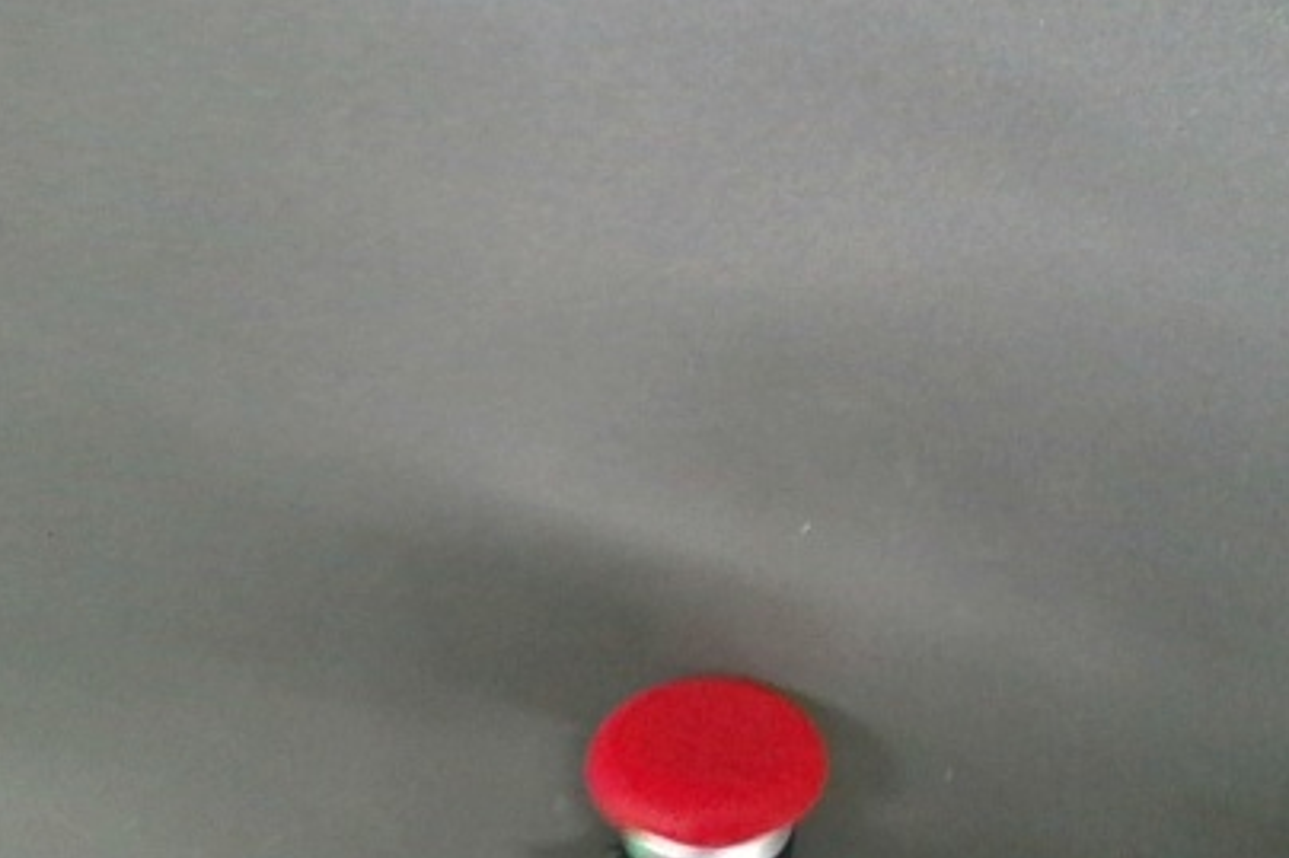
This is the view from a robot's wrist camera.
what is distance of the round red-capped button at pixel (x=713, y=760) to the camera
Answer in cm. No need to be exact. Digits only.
20
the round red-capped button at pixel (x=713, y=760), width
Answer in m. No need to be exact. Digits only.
0.04
